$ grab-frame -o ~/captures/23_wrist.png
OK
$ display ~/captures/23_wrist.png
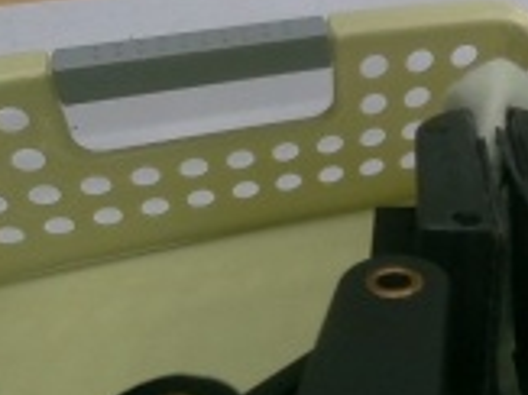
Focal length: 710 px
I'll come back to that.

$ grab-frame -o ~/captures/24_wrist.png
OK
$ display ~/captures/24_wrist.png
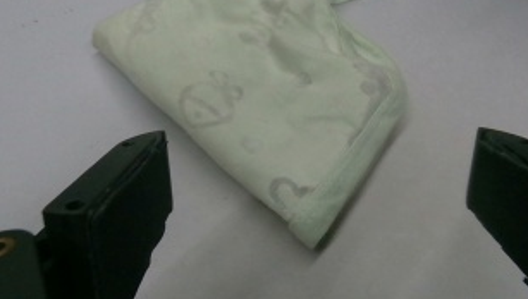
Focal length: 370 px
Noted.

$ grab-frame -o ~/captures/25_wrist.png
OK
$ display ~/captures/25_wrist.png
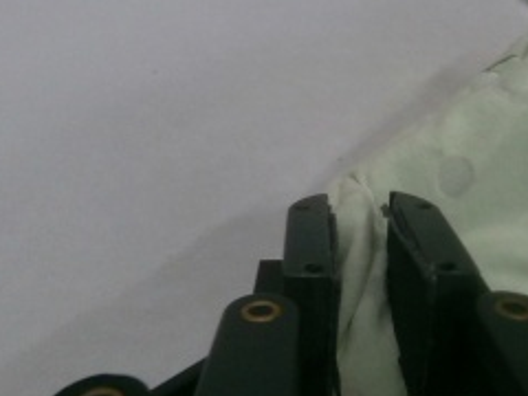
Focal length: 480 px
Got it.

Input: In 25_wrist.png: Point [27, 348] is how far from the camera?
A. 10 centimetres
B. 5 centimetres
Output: A
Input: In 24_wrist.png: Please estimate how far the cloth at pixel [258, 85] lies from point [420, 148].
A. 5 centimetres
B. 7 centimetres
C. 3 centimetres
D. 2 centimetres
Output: B
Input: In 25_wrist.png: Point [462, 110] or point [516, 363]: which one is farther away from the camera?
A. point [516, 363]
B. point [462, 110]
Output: B
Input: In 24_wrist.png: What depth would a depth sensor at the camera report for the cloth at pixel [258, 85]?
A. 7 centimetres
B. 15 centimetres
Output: B
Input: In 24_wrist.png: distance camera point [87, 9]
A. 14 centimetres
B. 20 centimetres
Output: B
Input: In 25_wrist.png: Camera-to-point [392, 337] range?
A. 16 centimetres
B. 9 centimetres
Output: B
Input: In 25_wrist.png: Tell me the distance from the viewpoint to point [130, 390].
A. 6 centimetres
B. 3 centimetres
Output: A
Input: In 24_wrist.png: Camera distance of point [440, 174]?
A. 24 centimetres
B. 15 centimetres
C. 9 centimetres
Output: B
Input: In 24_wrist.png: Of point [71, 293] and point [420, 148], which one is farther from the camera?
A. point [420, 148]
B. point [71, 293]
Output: A
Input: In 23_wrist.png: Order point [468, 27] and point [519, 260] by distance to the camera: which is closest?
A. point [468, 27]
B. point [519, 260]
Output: B
